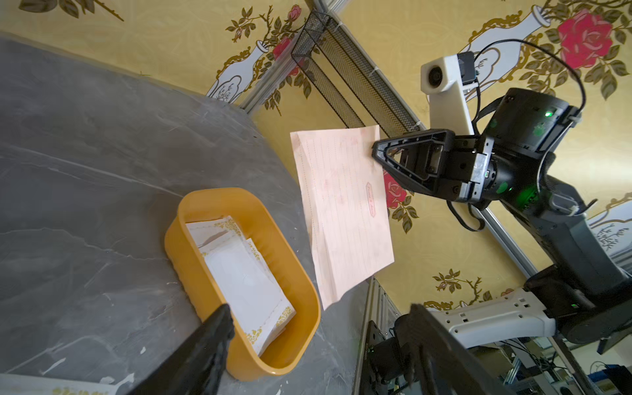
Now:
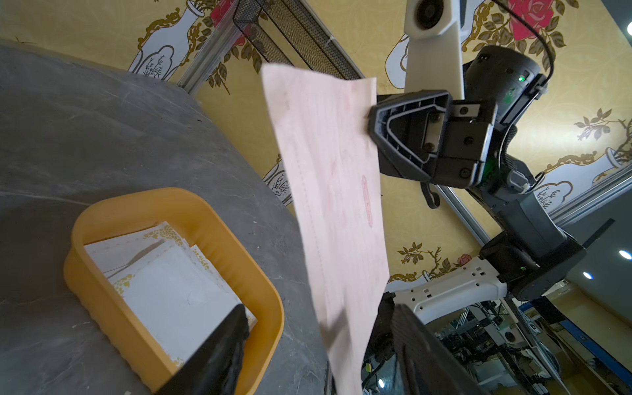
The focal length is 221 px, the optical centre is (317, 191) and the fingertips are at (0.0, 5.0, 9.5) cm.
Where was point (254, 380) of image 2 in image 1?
[293, 360]
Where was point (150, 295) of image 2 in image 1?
[218, 271]
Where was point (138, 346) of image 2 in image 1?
[214, 304]
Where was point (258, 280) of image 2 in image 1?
[299, 277]
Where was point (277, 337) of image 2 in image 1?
[312, 330]
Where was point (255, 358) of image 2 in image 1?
[294, 342]
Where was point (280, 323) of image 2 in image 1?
[316, 318]
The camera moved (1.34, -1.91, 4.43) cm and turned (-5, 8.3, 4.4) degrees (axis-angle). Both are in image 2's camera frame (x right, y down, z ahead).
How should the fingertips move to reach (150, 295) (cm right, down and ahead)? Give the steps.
In image 1: (218, 271)
Lens distortion: small
Without the rotation = (218, 271) rotated by (5, -8.3, -4.4) degrees = (187, 264)
Disparity in x = 187 - 150 = 37 px
Pixels from centre = 187 - 317 = -130 px
Depth = (focal length * move right - pixels from centre * move ahead) / disparity = (221 * 1.34 - (-130) * 4.43) / 37 = (296.14 - (-575.9)) / 37 = 872.04 / 37 = 23.6 cm
Right of the camera ~ -18.0 cm
Down from the camera ~ 10.5 cm
Offset = (right, down, depth) - fingertips = (-18.0, 10.5, 23.6) - (0.0, 5.0, 9.5) = (-18.0, 5.5, 14.1) cm
Between the fingers? no
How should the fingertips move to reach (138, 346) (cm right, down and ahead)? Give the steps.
In image 1: (214, 304)
Lens distortion: small
Without the rotation = (214, 304) rotated by (5, -8.3, -4.4) degrees = (186, 297)
Disparity in y = 297 - 346 = -49 px
Pixels from centre = 297 - 191 = 106 px
Depth = (focal length * move down - pixels from centre * move ahead) / disparity = (221 * (-1.91) - 106 * 4.43) / (-49) = (-422.11 - 469.58) / (-49) = -891.69 / (-49) = 18.2 cm
Right of the camera ~ -14.8 cm
Down from the camera ~ 12.0 cm
Offset = (right, down, depth) - fingertips = (-14.8, 12.0, 18.2) - (0.0, 5.0, 9.5) = (-14.8, 7.0, 8.7) cm
Between the fingers? no
